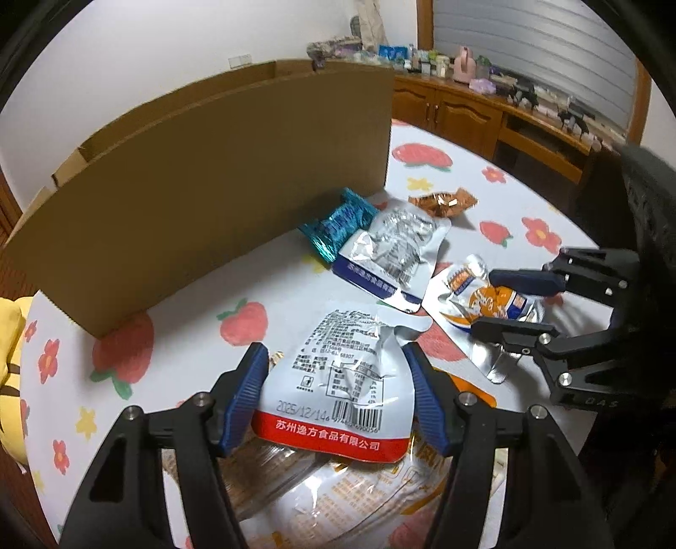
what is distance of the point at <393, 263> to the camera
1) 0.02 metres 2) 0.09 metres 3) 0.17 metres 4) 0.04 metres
3
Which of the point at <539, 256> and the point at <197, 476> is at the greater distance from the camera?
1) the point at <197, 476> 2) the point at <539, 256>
2
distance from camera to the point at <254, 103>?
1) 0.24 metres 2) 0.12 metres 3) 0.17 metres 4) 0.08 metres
2
